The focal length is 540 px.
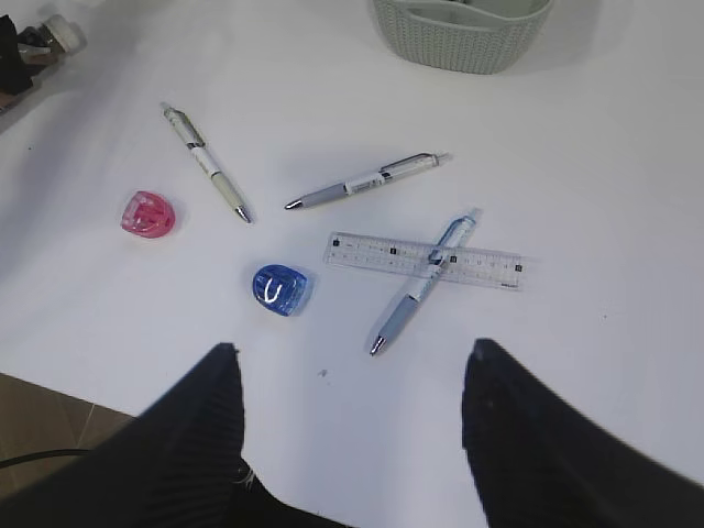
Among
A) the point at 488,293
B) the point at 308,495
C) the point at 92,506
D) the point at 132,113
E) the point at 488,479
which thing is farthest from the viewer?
the point at 132,113

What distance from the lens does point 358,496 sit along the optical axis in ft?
1.303

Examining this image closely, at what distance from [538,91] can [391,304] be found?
0.231 m

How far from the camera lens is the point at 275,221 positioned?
0.467 metres

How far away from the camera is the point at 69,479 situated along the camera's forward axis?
0.229ft

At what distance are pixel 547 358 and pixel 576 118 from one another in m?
0.209

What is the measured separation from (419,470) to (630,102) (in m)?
0.353

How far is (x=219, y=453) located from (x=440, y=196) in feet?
1.250

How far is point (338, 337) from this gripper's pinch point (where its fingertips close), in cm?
31.6

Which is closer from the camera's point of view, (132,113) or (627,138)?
(627,138)

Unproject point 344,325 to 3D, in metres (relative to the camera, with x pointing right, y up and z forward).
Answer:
(-0.008, -0.066, 0.435)

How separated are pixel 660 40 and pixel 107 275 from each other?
529mm

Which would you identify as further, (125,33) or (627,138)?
(125,33)

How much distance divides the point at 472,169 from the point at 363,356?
184mm

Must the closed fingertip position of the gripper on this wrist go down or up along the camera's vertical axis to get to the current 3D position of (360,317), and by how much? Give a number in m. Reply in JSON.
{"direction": "down", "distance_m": 0.034}

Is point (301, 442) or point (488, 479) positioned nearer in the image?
point (488, 479)

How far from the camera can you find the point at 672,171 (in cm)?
44.8

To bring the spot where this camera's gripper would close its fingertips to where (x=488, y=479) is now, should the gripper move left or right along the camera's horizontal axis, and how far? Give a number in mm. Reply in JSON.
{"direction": "right", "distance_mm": 27}

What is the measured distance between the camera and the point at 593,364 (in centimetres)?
40.9

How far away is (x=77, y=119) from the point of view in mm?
518

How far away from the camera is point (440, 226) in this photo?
1.484ft

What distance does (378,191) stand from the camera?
46.7 cm

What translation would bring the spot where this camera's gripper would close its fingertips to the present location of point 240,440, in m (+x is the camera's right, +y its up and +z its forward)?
(-0.023, -0.017, -0.004)

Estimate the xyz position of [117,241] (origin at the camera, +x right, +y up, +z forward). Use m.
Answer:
(-0.208, 0.002, 0.477)

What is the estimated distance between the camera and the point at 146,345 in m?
0.447

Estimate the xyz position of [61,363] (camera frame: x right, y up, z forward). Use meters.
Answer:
(-0.242, -0.099, 0.450)

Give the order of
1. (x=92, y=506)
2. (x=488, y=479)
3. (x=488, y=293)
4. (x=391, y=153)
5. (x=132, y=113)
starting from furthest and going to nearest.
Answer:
1. (x=132, y=113)
2. (x=391, y=153)
3. (x=488, y=293)
4. (x=488, y=479)
5. (x=92, y=506)
